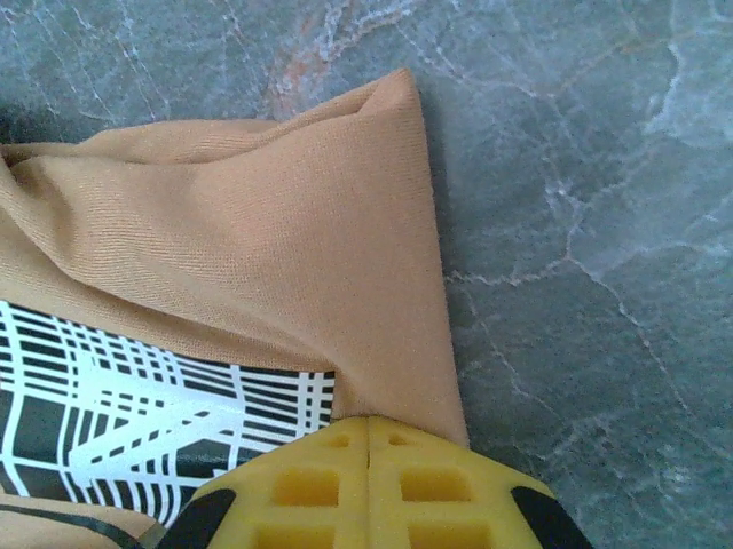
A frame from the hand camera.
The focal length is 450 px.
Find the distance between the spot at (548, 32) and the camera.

2.7 in

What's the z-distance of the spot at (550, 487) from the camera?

3.4 in

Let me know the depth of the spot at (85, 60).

3.9 in

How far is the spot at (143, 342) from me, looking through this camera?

3.8 in

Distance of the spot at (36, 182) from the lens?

3.6 in

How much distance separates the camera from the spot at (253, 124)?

3.4 in

